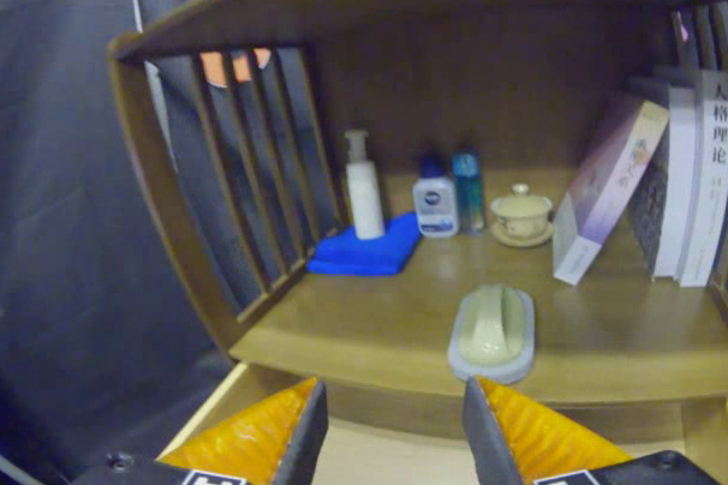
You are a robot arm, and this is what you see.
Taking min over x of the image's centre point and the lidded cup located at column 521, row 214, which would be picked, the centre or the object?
the centre
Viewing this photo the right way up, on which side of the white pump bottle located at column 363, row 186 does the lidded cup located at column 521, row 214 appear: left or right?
right
